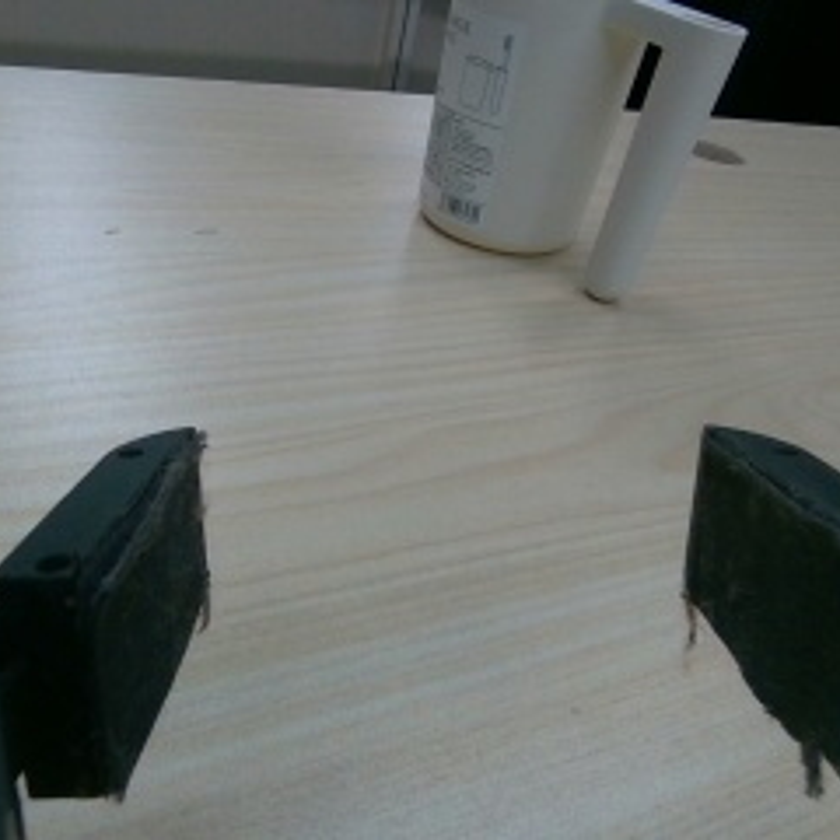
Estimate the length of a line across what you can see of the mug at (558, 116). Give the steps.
Physical span ~ 9.4 cm
Opposite edges: (444, 67), (681, 169)
Span in the image = sqrt((681 - 444)**2 + (169 - 67)**2) = 258 px
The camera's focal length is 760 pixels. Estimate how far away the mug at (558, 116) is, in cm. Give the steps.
Depth = focal length * physical span / span in the image = 760 * 9.4 / 258 = 27.7 cm
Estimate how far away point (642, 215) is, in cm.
26.4
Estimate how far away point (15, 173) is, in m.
0.29
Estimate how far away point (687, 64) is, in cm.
23.2
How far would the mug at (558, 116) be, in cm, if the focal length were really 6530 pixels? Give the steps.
Depth = focal length * physical span / span in the image = 6530 * 9.4 / 258 = 237.9 cm
